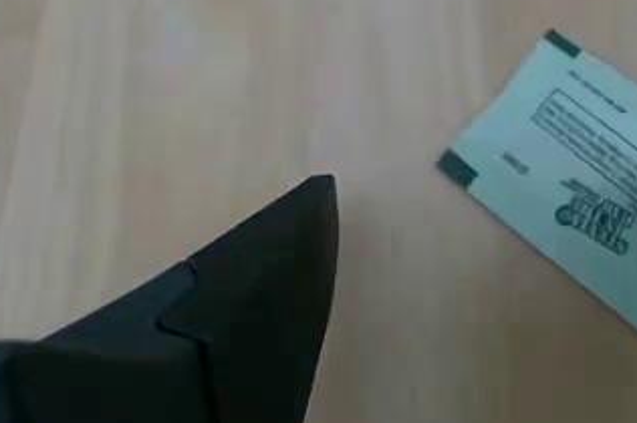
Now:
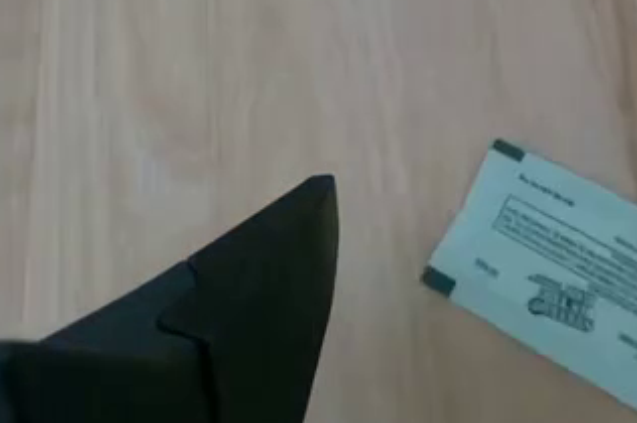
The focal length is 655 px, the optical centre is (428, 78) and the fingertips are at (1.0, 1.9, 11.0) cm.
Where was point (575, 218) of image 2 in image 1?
[626, 127]
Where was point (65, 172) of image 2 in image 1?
[80, 26]
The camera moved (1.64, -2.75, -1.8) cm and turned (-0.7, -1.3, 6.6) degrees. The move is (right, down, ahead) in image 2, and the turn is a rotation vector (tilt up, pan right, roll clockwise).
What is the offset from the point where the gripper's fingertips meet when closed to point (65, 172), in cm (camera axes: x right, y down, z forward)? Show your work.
In image 1: (80, 26)
Lens distortion: small
With the camera's turn undone = (80, 26) rotated by (0.7, 1.3, -6.6) degrees = (95, 58)
Disparity in y = 58 − 172 = -114 px
Pixels from centre = 58 − 78 = -20 px
Depth = (focal length × move down − pixels from centre × move ahead) / disparity = (655 × (-2.75) − (-20) × (-1.8)) / (-114) = (-1801.25 − 36) / (-114) = -1837.25 / (-114) = 16.1 cm
Right of the camera = (x − centre x) × depth / focal length = (65 − 428) × 16.1 / 655 = -8.9 cm
Down from the camera = (y − centre y) × depth / focal length = (172 − 78) × 16.1 / 655 = 2.3 cm
Offset = (right, down, depth) − fingertips = (-8.9, 2.3, 16.1) − (1.0, 1.9, 11.0) = (-9.9, 0.4, 5.1) cm
Between the fingers? no
